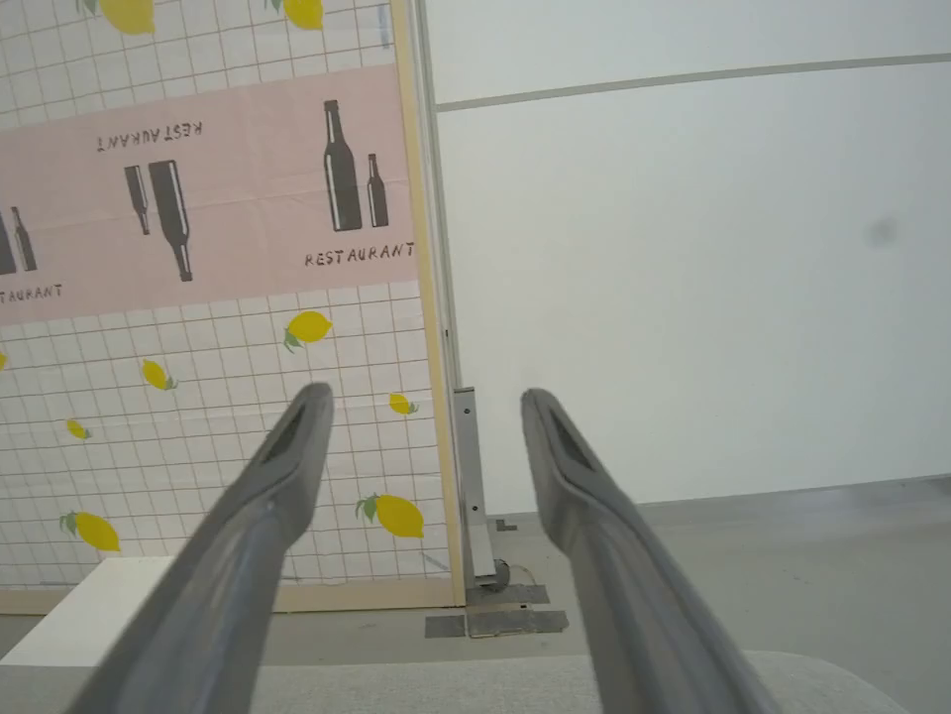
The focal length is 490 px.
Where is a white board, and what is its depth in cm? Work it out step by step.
Pixel: (745, 246)
Endpoints: (738, 79), (774, 490)
Size in the image = √((774 - 738)² + (490 - 79)²) = 413 px
Actual size ≈ 80.8 cm
Depth = focal length × actual size / size in the image = 490 × 80.8 / 413 = 95.9 cm
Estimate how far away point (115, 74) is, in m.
0.728
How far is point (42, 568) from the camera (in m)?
0.980
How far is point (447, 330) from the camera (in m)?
0.907
